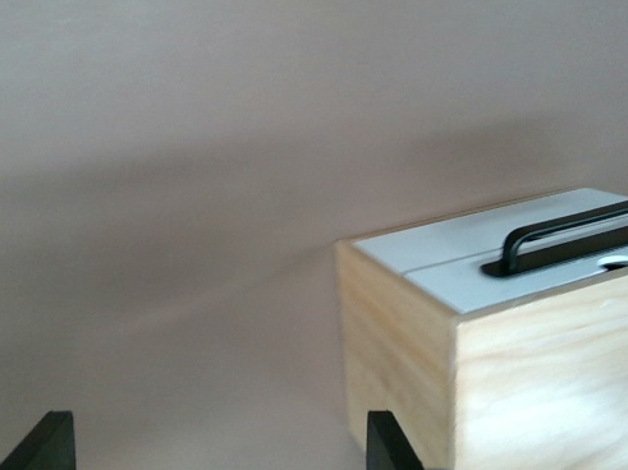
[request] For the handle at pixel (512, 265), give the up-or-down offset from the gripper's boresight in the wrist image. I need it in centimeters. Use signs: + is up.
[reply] 1.4
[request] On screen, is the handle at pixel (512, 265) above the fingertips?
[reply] yes
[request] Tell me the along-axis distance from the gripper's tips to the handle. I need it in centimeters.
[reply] 24.8
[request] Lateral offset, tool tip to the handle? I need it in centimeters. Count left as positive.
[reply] -22.5
